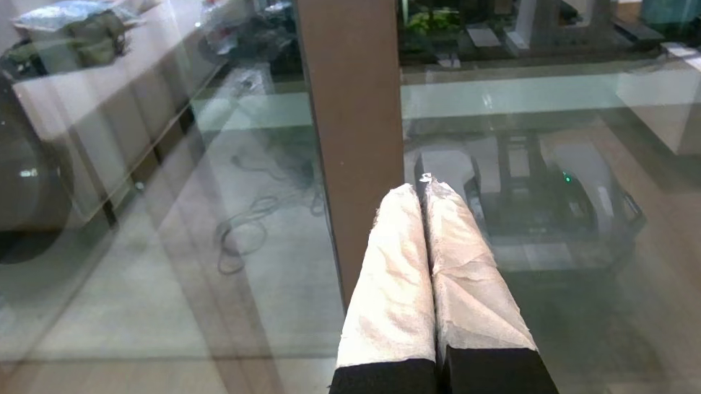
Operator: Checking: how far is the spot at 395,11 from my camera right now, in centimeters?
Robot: Around 36.7 centimeters.
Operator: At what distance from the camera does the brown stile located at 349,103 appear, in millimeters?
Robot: It's 410 millimeters away.
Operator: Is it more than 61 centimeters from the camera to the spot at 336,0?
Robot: No
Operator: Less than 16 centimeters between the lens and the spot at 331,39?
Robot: No
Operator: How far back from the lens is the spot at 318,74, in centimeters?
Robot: Looks like 39.4 centimeters.
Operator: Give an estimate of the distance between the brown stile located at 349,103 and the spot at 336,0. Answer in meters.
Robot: The distance is about 0.084 meters.
